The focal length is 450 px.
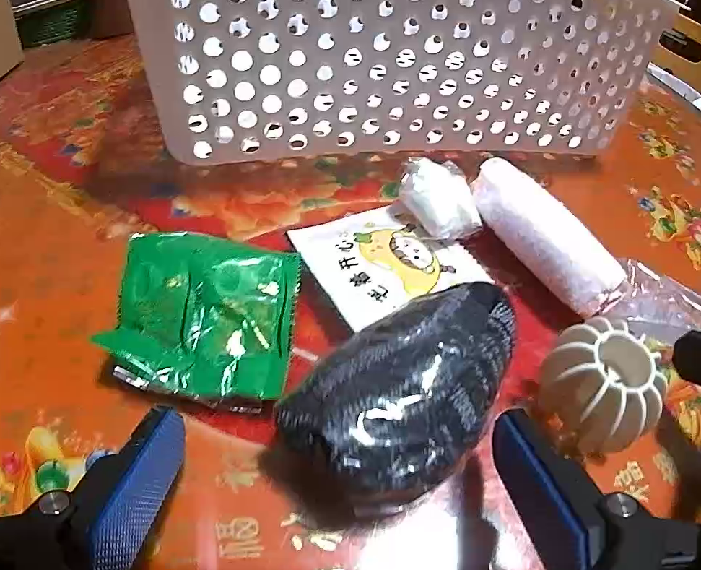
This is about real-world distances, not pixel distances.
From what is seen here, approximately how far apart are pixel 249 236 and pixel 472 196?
99 mm

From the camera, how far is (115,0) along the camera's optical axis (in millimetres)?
386

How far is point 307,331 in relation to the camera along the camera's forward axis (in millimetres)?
158

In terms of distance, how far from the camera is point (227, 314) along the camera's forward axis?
14.3 centimetres

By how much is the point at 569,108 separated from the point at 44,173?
314 millimetres

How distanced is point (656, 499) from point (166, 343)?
18.0cm

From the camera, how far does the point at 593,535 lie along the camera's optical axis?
0.062m

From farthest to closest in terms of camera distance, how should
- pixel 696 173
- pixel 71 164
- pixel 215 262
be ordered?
pixel 696 173 → pixel 71 164 → pixel 215 262

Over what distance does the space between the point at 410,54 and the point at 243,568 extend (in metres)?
0.200

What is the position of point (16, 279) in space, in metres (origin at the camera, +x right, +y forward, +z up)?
(-0.156, 0.165, 0.003)

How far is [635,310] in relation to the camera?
153 mm

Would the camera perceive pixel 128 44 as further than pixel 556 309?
Yes

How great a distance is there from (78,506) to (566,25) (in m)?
0.247

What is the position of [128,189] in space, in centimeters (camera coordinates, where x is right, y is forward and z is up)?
(-11.7, 21.1, 5.1)

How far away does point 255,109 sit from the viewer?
0.608ft

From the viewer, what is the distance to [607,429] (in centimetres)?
10.6

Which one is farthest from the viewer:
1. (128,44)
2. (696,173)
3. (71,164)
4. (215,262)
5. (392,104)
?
(128,44)

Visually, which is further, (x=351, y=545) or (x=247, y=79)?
(x=247, y=79)

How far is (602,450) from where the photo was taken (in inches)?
4.46

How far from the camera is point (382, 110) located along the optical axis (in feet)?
0.645

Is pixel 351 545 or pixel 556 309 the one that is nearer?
pixel 351 545

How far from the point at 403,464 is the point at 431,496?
1.53 inches

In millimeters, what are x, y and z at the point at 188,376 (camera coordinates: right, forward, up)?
(-50, 130, -28)
